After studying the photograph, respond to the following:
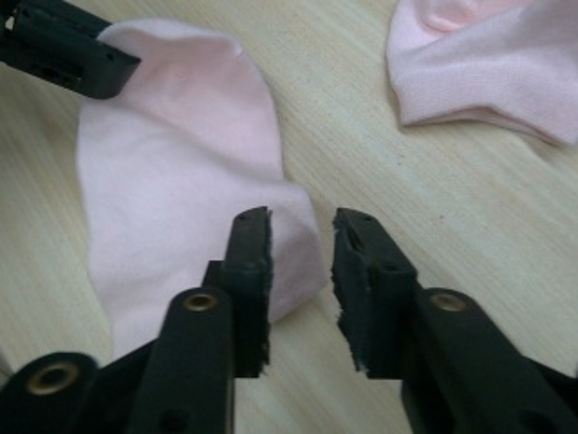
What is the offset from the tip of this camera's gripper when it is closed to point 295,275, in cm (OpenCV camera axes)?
(-0.1, 1.1, 0.4)

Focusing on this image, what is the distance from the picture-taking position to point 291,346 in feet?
0.470

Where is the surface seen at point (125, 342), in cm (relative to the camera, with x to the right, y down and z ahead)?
(-5.4, 4.1, 12.6)

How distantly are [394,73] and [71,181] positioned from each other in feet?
0.474

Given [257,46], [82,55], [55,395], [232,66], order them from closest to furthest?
[55,395]
[82,55]
[232,66]
[257,46]

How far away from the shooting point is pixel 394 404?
0.447ft

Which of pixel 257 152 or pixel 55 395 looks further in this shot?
pixel 257 152

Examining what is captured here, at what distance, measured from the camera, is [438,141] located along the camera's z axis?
0.518 feet

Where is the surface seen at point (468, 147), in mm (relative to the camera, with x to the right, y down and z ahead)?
(70, -27, 156)

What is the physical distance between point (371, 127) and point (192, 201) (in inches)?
3.07

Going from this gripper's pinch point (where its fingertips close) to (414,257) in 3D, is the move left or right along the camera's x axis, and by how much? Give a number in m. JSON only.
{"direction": "right", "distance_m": 0.043}

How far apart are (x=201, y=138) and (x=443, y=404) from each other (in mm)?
127

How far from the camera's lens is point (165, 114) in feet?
0.511

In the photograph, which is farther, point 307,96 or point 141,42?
point 307,96

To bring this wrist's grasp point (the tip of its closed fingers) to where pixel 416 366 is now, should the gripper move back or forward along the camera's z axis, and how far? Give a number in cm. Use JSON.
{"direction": "back", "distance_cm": 4.0}

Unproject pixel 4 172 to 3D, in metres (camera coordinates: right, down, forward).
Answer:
(-0.130, -0.020, 0.172)

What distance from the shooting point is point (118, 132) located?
149 mm

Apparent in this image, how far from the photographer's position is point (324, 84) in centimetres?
16.8

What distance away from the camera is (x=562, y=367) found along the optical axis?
0.135 metres

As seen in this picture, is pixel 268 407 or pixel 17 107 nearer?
pixel 268 407

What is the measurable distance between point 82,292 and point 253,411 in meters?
0.083

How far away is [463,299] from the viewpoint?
0.074m

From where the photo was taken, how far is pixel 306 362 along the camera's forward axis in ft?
0.465

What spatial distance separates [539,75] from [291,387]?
0.473 ft

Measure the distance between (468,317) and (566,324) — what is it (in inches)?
3.80

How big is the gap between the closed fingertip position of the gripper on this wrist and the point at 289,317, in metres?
0.045

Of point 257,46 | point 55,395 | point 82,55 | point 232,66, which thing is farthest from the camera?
point 257,46
